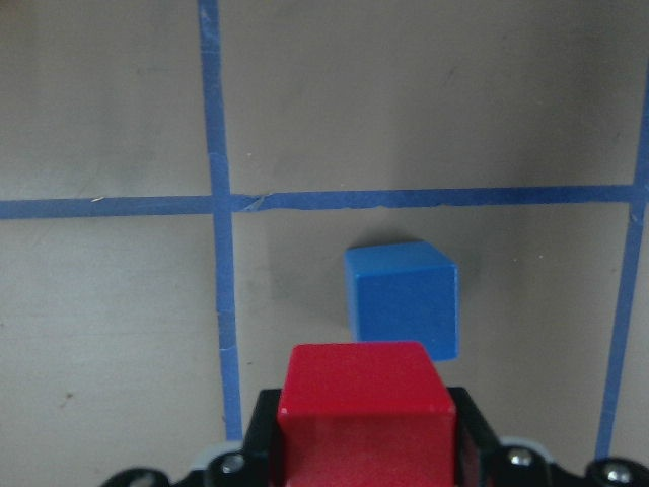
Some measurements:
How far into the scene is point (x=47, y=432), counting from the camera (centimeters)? 27.6
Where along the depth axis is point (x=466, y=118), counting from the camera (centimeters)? 25.2
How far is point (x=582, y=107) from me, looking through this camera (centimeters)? 25.5
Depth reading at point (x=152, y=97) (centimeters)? 23.9
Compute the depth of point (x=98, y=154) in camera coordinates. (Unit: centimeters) 24.3
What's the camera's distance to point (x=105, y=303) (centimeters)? 26.1
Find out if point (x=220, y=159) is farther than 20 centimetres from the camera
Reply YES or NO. YES
